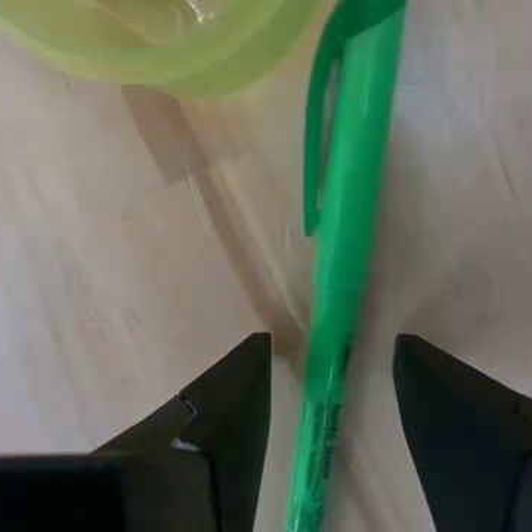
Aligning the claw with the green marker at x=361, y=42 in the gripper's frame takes 0.003 m to the right and 0.066 m up.
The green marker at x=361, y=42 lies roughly 0.066 m from the fingertips.
